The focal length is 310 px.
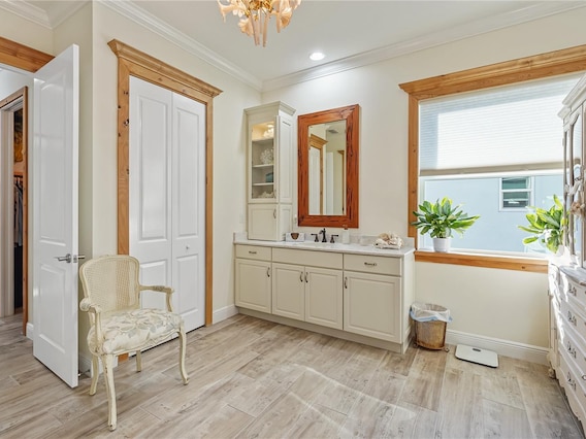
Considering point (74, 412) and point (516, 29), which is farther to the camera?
point (516, 29)

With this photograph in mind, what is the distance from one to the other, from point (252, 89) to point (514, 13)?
2.76 metres

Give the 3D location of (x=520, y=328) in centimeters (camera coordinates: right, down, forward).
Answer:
(196, 94, 273)

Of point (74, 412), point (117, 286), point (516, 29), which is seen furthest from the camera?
point (516, 29)

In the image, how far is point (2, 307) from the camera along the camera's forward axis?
3.44 m

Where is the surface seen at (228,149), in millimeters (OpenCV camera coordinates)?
(-778, -831, 3625)

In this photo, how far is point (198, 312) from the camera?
3236 millimetres

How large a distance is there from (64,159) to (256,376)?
7.08 feet

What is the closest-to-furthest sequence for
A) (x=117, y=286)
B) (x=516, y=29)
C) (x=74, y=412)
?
(x=74, y=412) < (x=117, y=286) < (x=516, y=29)

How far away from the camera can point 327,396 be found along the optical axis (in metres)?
2.14

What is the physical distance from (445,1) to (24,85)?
157 inches

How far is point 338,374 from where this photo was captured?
2429 mm

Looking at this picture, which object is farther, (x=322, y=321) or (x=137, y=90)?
(x=322, y=321)

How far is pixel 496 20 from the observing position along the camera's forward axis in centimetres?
276

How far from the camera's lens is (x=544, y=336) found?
8.74 feet

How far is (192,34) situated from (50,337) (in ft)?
9.68

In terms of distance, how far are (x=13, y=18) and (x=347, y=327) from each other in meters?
3.86

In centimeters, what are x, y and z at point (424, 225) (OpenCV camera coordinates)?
(127, 6, 304)

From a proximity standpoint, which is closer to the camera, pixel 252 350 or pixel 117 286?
pixel 117 286

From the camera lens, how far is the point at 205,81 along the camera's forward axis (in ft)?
10.8

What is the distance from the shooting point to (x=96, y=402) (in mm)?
1969

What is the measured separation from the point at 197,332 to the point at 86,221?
157 centimetres

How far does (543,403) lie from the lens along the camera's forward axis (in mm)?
2092
